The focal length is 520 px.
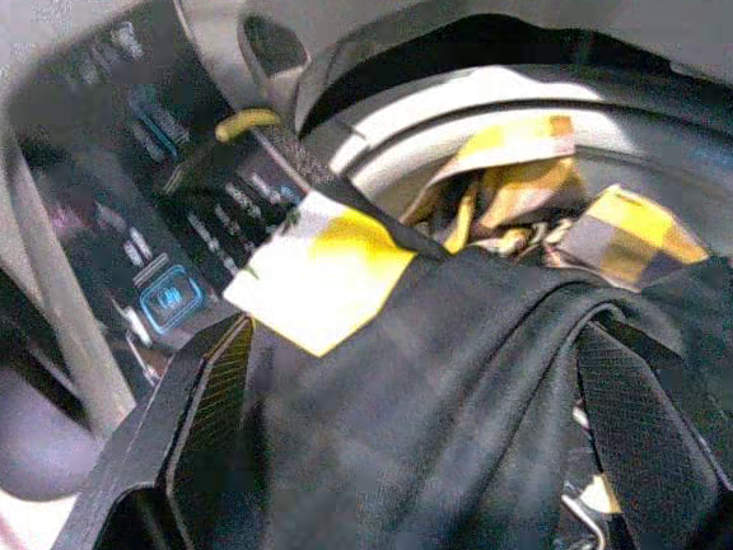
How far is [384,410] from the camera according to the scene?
116 mm

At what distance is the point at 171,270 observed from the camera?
0.541 ft

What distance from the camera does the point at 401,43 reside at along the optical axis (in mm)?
364

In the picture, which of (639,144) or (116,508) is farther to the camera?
(639,144)

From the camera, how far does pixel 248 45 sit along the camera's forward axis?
0.874ft

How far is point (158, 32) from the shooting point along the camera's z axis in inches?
9.87

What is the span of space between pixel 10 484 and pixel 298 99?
1.030 metres

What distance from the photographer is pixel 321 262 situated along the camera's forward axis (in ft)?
0.496

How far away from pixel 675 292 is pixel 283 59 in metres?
0.278

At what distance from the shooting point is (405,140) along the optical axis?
390 mm

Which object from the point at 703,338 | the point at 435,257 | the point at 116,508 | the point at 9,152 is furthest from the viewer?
the point at 703,338

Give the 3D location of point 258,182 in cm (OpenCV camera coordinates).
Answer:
(-3.8, -3.2, 17.7)

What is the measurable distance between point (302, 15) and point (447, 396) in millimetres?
263

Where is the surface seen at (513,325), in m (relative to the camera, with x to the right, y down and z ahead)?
(0.033, 0.011, 0.117)

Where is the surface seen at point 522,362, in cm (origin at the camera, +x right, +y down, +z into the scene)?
(3.2, 1.8, 10.8)

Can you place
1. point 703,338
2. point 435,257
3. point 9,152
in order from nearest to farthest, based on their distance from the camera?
1. point 435,257
2. point 9,152
3. point 703,338

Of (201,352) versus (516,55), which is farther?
(516,55)

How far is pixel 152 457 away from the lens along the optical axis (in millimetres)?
70

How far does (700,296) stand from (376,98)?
0.844ft

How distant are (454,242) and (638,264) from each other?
0.426ft

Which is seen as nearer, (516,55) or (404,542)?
(404,542)

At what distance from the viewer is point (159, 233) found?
173mm
